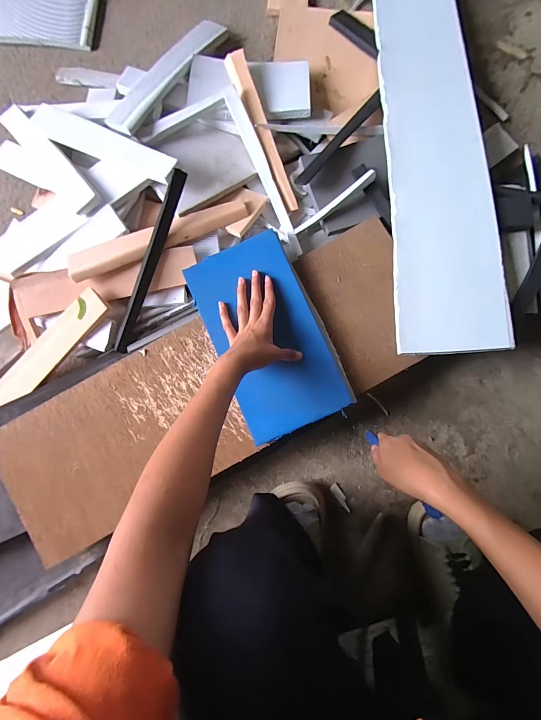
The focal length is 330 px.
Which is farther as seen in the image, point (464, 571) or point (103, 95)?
point (103, 95)

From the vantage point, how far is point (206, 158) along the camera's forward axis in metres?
0.55

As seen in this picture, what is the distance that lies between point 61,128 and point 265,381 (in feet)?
1.79

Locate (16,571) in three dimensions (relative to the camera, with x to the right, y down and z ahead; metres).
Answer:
(-0.413, 0.345, 0.543)

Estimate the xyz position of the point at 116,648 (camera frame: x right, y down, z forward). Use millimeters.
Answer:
(-77, 144, 167)

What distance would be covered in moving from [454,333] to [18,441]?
2.171 ft

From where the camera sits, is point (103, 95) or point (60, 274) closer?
point (60, 274)

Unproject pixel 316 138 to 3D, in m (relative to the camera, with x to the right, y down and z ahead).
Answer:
(0.079, -0.376, 0.562)

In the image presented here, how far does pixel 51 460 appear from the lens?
51.1cm

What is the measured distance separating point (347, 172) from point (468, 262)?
0.765ft

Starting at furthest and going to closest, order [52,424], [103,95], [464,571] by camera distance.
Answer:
[103,95], [52,424], [464,571]

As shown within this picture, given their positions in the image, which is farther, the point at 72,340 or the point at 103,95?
the point at 103,95

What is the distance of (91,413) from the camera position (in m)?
0.52

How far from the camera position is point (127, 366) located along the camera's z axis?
0.52 meters

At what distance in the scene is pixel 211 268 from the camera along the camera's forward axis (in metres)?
0.49

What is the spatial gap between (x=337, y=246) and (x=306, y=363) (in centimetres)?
18.9

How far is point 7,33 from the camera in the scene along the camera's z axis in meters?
0.62

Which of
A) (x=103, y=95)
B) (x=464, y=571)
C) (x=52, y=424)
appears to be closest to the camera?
(x=464, y=571)

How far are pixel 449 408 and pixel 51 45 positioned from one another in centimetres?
98.4

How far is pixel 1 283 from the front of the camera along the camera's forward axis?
592mm

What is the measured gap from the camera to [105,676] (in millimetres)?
158

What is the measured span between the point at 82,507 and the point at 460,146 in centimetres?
78.4

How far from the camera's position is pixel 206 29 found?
585mm
